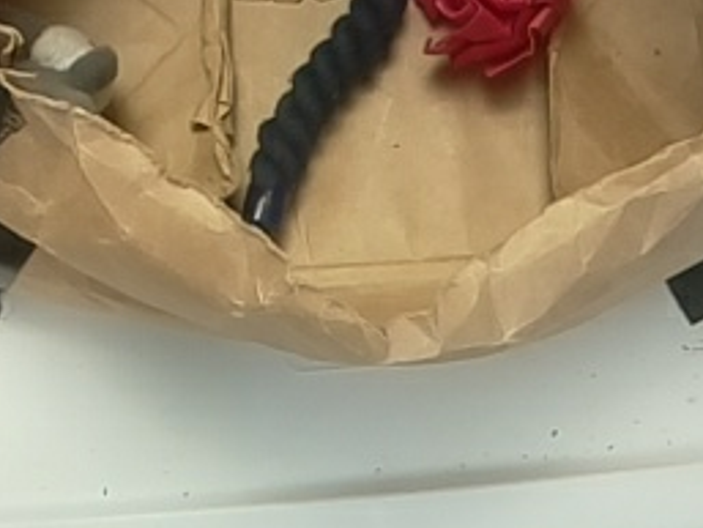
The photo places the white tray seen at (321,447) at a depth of 282 mm.
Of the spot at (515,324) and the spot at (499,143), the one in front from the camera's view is the spot at (515,324).
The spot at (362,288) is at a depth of 282 mm.
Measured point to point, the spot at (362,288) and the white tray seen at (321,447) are 51 mm apart.
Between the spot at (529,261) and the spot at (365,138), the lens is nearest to the spot at (529,261).
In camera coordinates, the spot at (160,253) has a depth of 161 mm.
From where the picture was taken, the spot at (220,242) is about 159 mm away.
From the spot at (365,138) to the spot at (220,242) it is 143 mm.
